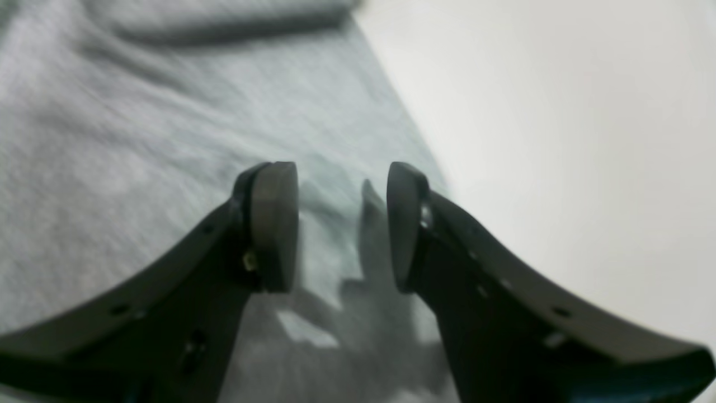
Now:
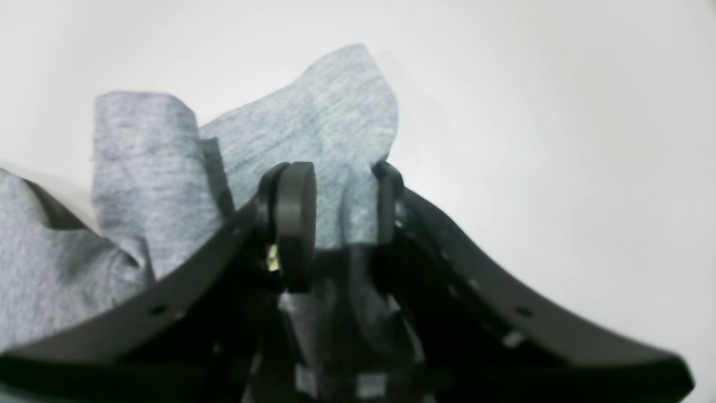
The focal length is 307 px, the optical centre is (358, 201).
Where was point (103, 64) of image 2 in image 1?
out of view
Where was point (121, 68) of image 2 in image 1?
out of view
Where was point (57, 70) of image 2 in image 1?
out of view
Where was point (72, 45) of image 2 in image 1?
out of view
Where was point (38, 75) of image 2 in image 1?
out of view
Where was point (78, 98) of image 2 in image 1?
out of view
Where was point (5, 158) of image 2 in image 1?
out of view
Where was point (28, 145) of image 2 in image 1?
out of view
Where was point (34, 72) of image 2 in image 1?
out of view
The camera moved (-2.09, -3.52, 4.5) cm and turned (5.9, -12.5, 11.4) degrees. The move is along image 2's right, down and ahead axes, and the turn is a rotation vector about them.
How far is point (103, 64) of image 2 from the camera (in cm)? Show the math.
Match in image 1: out of view, so can't triangulate
Estimated depth ≈ 13.9 cm
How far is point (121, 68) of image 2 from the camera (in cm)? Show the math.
Match in image 1: out of view, so can't triangulate
Estimated depth ≈ 13.9 cm
